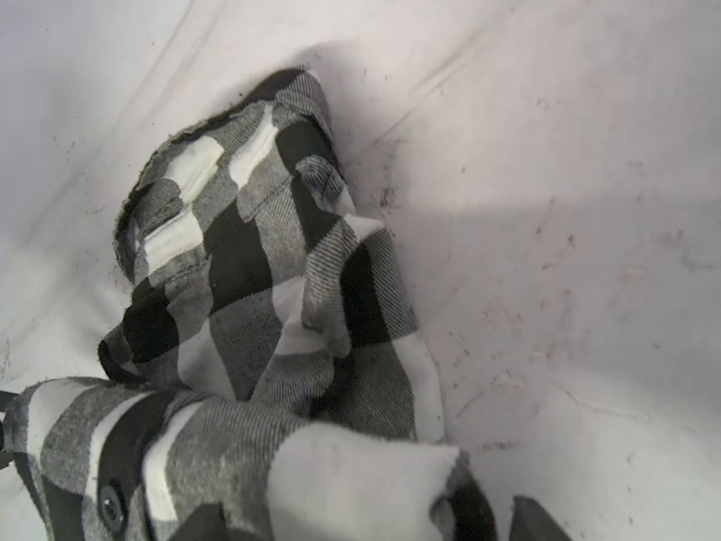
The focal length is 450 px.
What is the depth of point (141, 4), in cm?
26.7
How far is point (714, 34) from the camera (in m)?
0.108
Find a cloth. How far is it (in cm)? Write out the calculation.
Location: (230, 357)
Edge pixels: (13, 454), (432, 363)
Size in the image = sqrt((432 - 13)^2 + (454 - 363)^2) = 429 px
True size: about 16.6 cm
Distance from the camera = focal length * true size / size in the image = 450 * 16.6 / 429 = 17.4 cm
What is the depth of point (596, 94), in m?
0.123
